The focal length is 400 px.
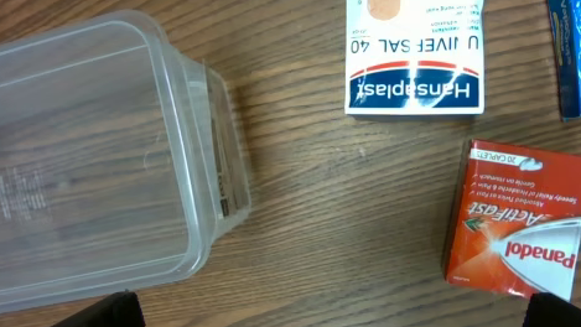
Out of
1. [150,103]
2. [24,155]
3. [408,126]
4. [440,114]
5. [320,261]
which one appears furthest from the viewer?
[24,155]

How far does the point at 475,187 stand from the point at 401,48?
9.0cm

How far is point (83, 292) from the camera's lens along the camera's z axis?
8.98 inches

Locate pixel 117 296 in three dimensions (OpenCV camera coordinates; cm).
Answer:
(-3.8, 2.9, 9.2)

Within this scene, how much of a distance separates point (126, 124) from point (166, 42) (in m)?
0.136

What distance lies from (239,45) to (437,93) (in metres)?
0.144

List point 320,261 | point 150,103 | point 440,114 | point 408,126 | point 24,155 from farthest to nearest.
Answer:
point 24,155 > point 150,103 > point 320,261 > point 408,126 > point 440,114

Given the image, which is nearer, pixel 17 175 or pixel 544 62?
pixel 544 62

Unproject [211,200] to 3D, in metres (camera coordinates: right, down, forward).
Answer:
(-0.039, 0.018, 0.207)

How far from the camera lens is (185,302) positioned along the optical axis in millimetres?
312

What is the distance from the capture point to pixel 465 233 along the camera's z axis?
0.738 feet

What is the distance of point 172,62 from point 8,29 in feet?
0.738

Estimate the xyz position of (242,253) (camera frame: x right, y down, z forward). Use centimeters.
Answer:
(-3.4, 6.6, 29.8)

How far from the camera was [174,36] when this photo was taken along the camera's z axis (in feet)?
0.991

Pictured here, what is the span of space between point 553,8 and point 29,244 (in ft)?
1.377

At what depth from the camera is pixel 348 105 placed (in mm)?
236

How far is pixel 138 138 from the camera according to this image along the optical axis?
1.031 ft

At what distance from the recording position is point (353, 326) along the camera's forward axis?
279mm

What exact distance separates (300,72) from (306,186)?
79 millimetres

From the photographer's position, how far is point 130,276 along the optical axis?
0.214 meters

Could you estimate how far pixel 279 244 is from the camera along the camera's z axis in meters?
0.290

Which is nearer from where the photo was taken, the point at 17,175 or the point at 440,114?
the point at 440,114

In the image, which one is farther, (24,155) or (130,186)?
(24,155)
